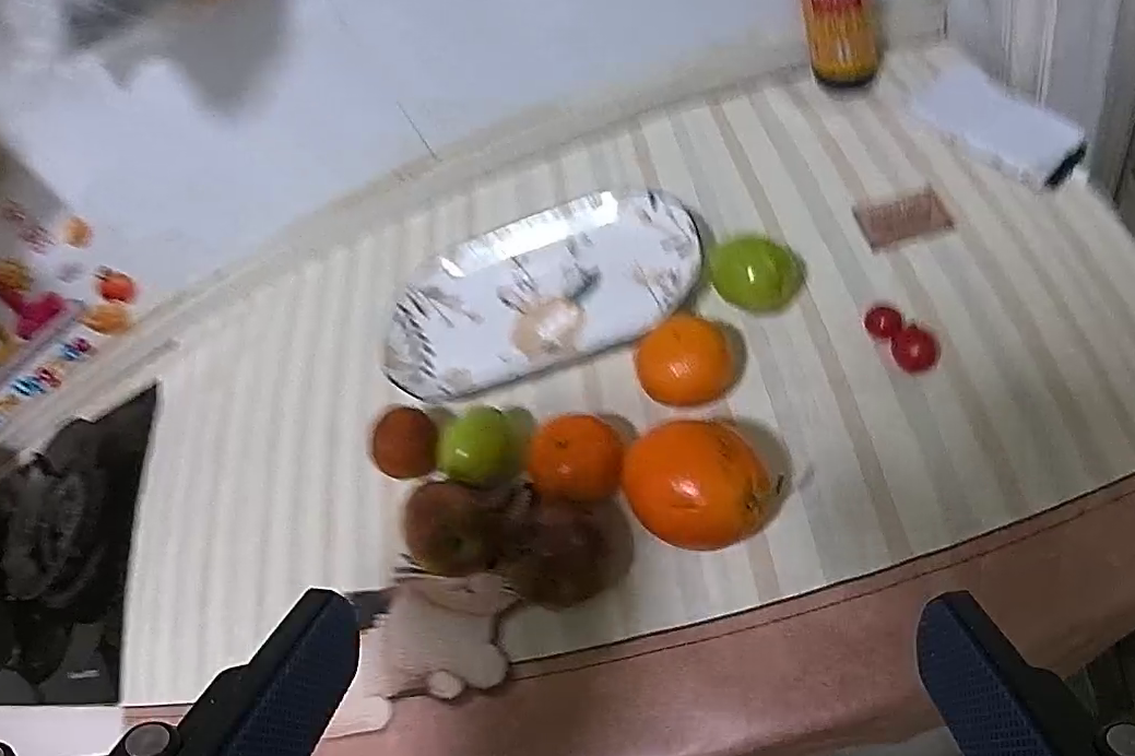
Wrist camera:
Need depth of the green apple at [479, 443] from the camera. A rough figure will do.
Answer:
44 centimeters.
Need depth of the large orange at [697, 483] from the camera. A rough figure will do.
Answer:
36 centimeters.
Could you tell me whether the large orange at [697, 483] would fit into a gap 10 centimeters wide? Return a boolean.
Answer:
True
